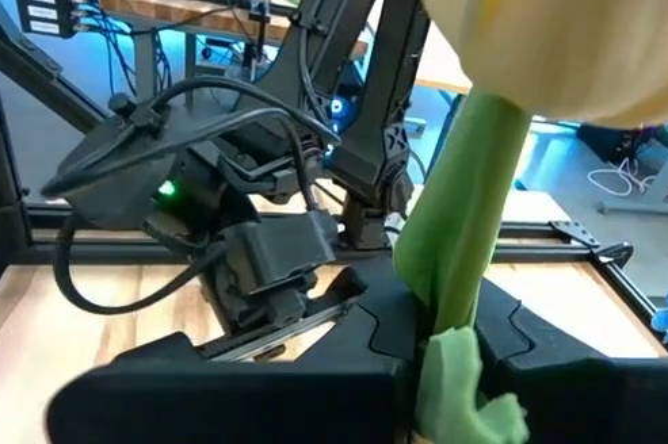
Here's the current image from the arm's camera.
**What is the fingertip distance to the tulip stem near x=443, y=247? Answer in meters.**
0.033 meters.

